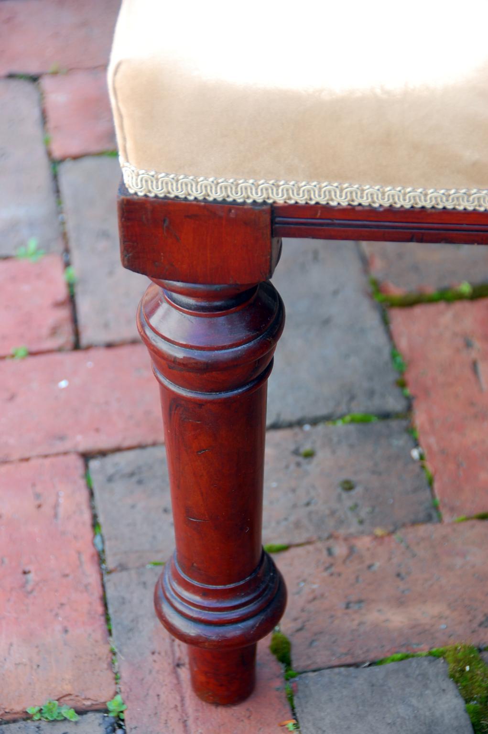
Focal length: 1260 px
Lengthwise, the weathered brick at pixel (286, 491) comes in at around twenty centimetres.
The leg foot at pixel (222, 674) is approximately three centimetres in width.
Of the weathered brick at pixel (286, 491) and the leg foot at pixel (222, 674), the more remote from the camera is the weathered brick.
